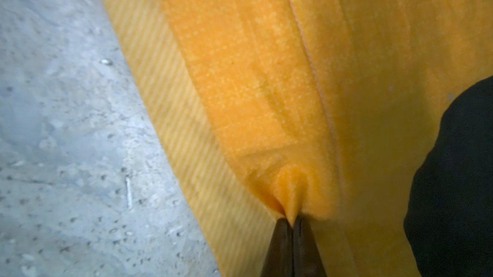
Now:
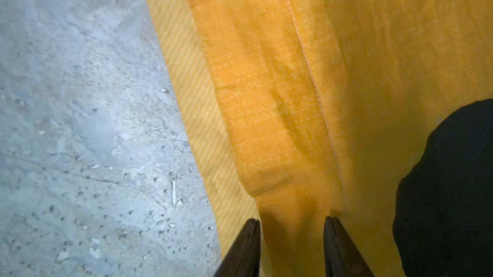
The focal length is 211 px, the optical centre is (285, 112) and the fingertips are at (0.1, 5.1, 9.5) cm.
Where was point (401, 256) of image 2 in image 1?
[416, 256]
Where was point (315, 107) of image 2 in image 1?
[309, 82]
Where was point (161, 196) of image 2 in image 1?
[112, 198]
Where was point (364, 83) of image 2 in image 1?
[371, 51]
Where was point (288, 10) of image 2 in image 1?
out of view
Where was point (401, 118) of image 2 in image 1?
[410, 96]
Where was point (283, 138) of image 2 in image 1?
[269, 122]
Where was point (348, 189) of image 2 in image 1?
[347, 178]
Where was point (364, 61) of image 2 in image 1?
[371, 23]
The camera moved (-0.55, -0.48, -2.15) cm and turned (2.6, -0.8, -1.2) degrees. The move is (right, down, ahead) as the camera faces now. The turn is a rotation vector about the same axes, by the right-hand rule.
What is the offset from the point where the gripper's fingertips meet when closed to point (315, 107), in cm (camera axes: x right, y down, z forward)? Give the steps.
In image 1: (309, 82)
Lens distortion: small, but non-square pixels can throw off triangulation
Depth ~ 9.3 cm
Right of the camera = (x - centre x) * depth / focal length = (315 - 285) * 9.3 / 211 = 1.3 cm
Down from the camera = (y - centre y) * depth / focal length = (107 - 112) * 9.3 / 211 = -0.2 cm
From the fingertips = (right, down, depth) - fingertips = (1.3, -0.2, 9.3) - (0.1, 5.1, 9.5) = (1.2, -5.3, -0.2) cm
If I closed now, would that point be between the fingertips? no
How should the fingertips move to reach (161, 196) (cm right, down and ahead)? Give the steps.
In image 1: (112, 198)
Lens distortion: small
Corrected for the turn = (112, 198) rotated by (-2.6, 0.8, 1.2) degrees = (112, 205)
Parallax in x = 112 - 161 = -49 px
Pixels from centre = 112 - 285 = -173 px
Depth = (focal length * move right - pixels from centre * move ahead) / parallax = (211 * (-0.55) - (-173) * (-2.15)) / (-49) = (-116.05 - 371.95) / (-49) = -488 / (-49) = 10.0 cm
Right of the camera ~ -5.9 cm
Down from the camera ~ 3.7 cm
From the fingertips = (right, down, depth) - fingertips = (-5.9, 3.7, 10.0) - (0.1, 5.1, 9.5) = (-6.0, -1.4, 0.5) cm
If I closed now, would that point be between the fingertips? no
